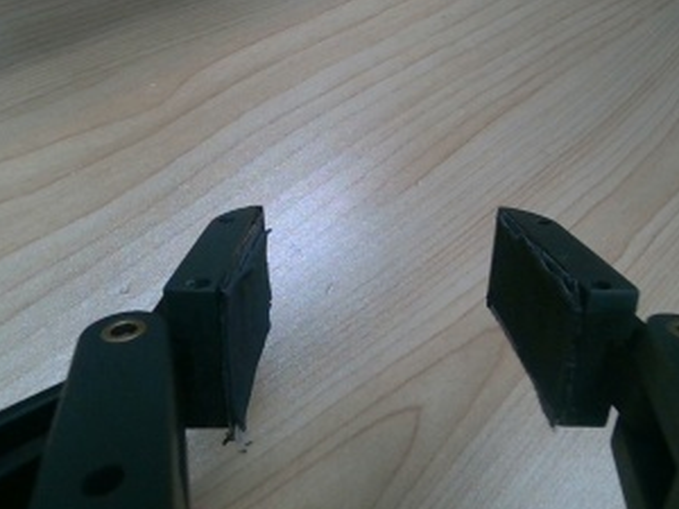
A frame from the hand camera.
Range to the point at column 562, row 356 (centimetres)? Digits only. 8
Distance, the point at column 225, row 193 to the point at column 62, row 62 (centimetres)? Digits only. 7
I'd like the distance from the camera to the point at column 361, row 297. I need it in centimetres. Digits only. 15
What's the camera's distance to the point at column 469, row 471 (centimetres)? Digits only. 13
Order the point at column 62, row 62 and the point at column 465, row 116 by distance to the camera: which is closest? point at column 62, row 62
